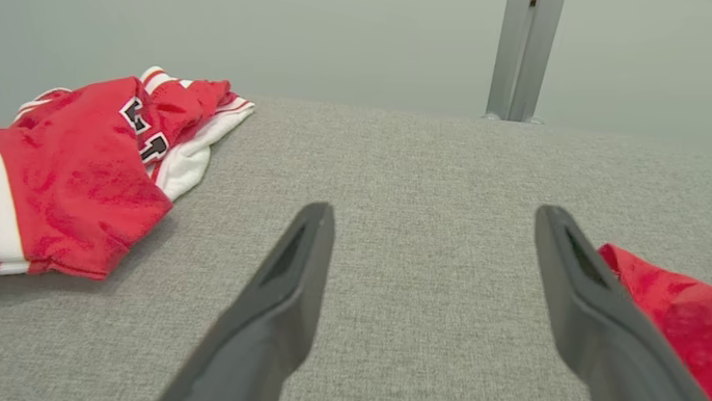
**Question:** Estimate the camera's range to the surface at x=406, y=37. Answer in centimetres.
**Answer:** 70.3

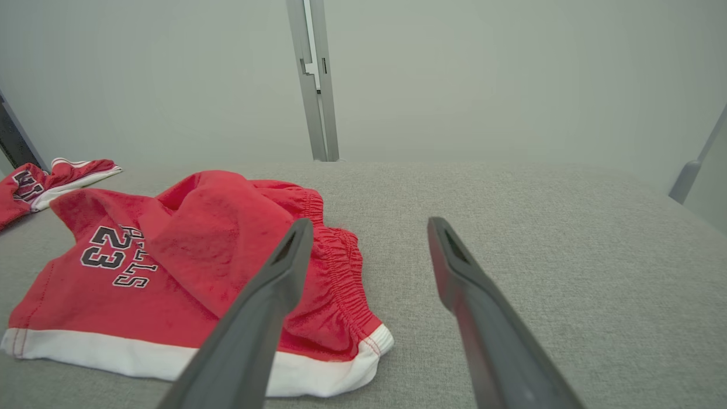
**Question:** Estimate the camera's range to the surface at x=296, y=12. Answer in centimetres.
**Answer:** 64.1

